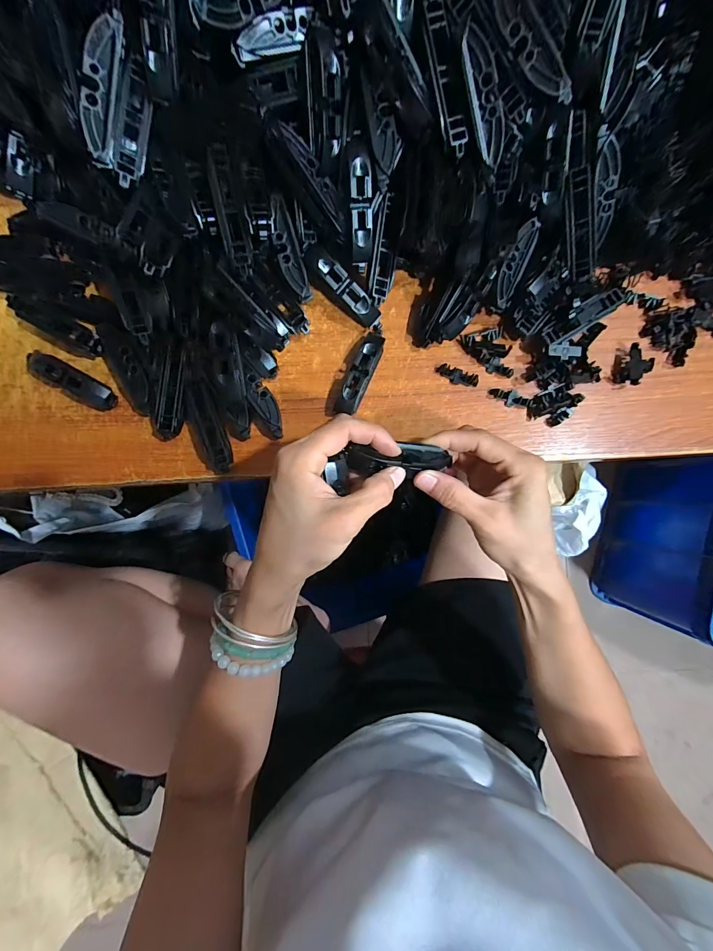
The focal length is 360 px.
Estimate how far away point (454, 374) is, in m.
0.300
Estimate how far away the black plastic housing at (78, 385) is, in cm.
29.5
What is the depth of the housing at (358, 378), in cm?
29.7
